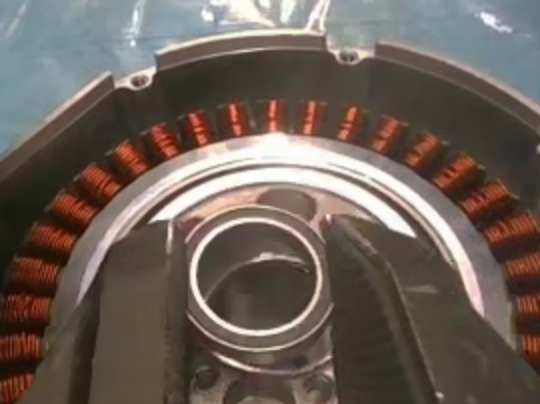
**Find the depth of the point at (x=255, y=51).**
123 millimeters

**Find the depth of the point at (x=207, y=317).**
96 millimeters

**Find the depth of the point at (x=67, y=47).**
184 millimeters

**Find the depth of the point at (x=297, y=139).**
120 millimeters

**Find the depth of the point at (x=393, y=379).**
72 millimeters

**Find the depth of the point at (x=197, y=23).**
187 millimeters

